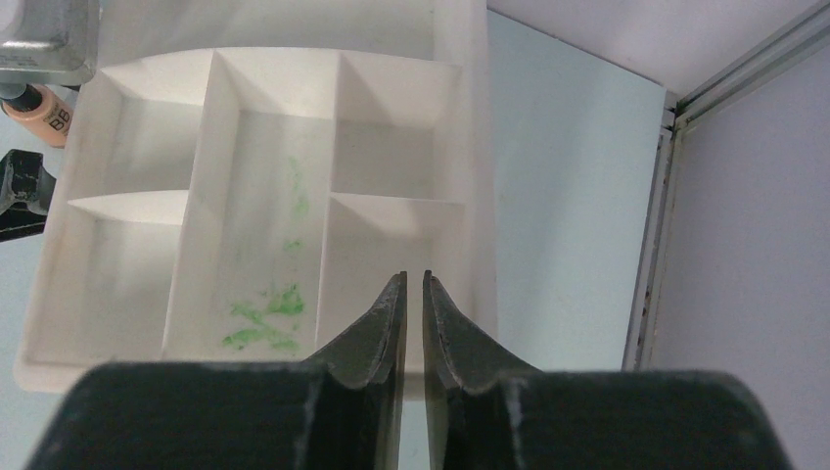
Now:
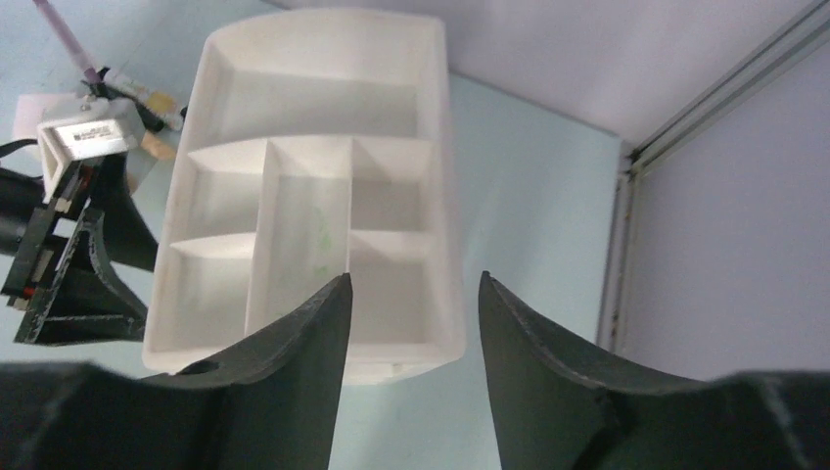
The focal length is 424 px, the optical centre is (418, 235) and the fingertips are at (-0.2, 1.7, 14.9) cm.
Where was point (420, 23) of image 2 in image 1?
out of view
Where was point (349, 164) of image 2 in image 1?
[335, 97]
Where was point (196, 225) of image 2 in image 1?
[117, 175]
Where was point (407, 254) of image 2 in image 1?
[412, 228]
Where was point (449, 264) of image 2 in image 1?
[473, 245]
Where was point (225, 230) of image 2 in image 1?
[158, 184]
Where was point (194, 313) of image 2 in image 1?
[108, 301]
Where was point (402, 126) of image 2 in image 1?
[414, 49]
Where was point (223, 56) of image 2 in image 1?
out of view
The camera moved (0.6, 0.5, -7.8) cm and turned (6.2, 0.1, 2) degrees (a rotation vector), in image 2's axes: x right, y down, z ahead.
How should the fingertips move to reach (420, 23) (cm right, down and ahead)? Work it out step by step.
In image 1: out of view, so can't triangulate
Estimated depth: about 30.1 cm
Right of the camera = (x - centre x) * depth / focal length = (420 - 418) * 30.1 / 424 = 0.1 cm
Down from the camera = (y - centre y) * depth / focal length = (23 - 235) * 30.1 / 424 = -15.1 cm
From the fingertips = (right, down, depth) - fingertips = (0.1, -15.1, 30.1) - (-0.2, 1.7, 14.9) = (0.3, -16.8, 15.2) cm
Between the fingers? no
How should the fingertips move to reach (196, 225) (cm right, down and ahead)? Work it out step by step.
In image 1: (117, 175)
Lens distortion: small
Corrected for the turn = (117, 175) rotated by (-6.2, -0.1, -2) degrees = (117, 232)
Parallax in x = 117 - 196 = -79 px
Pixels from centre = 117 - 418 = -301 px
Depth = (focal length * move right - pixels from centre * move ahead) / parallax = (424 * 0.6 - (-301) * (-7.8)) / (-79) = (254.4 - 2347.8) / (-79) = -2093.4 / (-79) = 26.5 cm
Right of the camera: about -14.0 cm
Down from the camera: about -0.6 cm
From the fingertips = (right, down, depth) - fingertips = (-14.0, -0.6, 26.5) - (-0.2, 1.7, 14.9) = (-13.8, -2.3, 11.6) cm
Between the fingers? no
